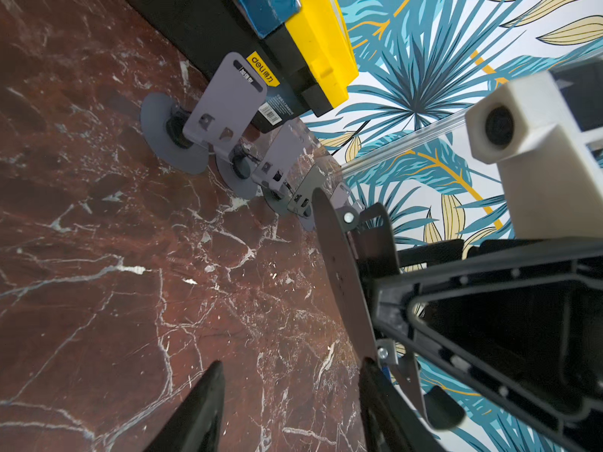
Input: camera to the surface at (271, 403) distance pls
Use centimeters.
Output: approx. 29.0 cm
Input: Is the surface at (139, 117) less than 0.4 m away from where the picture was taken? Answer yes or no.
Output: yes
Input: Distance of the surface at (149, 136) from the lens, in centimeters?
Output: approx. 24.1 cm
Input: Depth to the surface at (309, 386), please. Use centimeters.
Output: approx. 36.7 cm
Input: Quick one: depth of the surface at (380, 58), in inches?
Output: approx. 22.8 in
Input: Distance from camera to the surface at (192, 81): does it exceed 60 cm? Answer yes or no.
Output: no
